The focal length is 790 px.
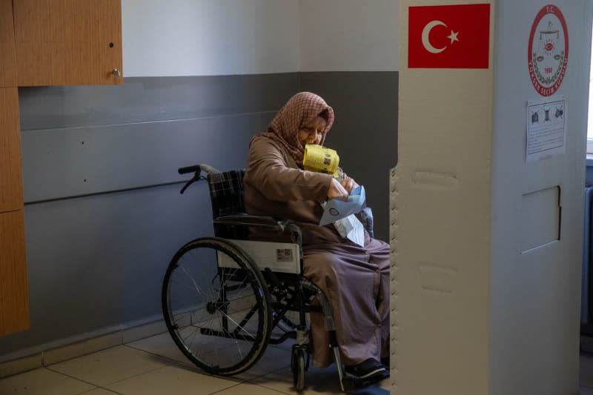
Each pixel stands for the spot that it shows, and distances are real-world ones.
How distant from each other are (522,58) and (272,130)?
1.69m

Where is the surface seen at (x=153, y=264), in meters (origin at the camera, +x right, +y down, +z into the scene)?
(-0.70, 0.33, 3.84)

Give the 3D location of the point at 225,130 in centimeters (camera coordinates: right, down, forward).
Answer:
(-37, -35, 409)

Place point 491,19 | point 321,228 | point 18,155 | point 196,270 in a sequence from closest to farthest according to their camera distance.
1. point 491,19
2. point 18,155
3. point 321,228
4. point 196,270

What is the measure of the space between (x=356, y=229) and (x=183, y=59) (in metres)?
1.26

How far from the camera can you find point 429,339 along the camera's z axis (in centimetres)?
188

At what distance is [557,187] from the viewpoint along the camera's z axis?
6.73ft

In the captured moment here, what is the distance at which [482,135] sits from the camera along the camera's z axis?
1.73 meters

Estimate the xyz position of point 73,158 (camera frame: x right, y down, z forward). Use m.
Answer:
(-0.97, -0.17, 3.43)

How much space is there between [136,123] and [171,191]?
404 millimetres

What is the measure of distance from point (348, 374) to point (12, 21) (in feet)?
5.81

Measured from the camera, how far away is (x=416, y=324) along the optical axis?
190cm

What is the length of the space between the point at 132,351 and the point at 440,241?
2195mm

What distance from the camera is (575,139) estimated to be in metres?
2.11

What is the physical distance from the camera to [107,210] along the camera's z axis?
361 centimetres

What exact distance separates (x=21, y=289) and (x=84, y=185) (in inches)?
30.5

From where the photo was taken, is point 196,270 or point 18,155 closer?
point 18,155

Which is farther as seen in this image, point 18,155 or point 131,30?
point 131,30

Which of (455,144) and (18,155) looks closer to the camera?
(455,144)

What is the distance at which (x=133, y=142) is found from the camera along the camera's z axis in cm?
365

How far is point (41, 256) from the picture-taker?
3375 mm

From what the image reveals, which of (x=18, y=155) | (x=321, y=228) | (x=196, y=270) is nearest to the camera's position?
(x=18, y=155)

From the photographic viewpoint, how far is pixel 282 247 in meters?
3.07
